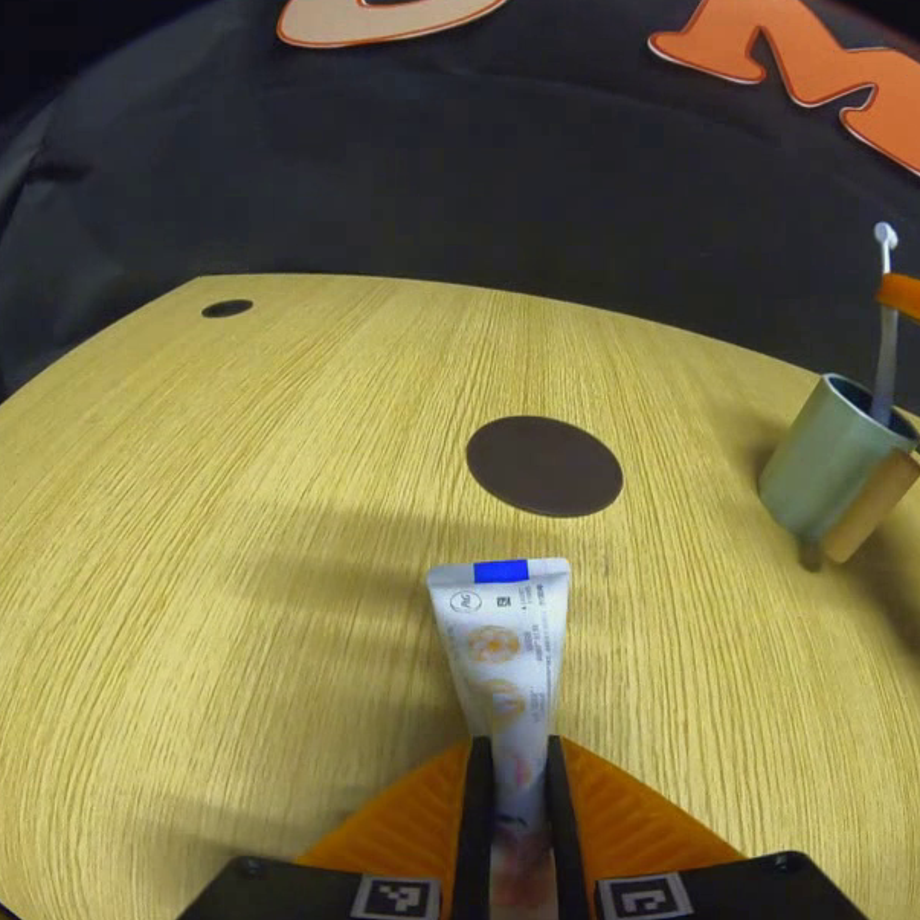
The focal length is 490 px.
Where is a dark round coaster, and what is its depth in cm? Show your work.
Location: (542, 464)
Edges: (465, 447), (622, 486)
Span in pixels = √((622 - 465)² + (486 - 447)²) = 162 px
Physical span ≈ 9.7 cm
Distance = focal length × physical span / span in pixels = 490 × 9.7 / 162 = 29.3 cm
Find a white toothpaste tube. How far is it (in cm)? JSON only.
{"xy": [504, 633], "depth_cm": 12.9}
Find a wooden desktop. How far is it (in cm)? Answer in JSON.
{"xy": [151, 588], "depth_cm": 17.5}
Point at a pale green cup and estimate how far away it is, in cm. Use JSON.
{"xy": [832, 464], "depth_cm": 24.6}
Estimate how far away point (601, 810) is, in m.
0.094
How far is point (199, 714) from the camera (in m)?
0.143
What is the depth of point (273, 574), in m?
0.196
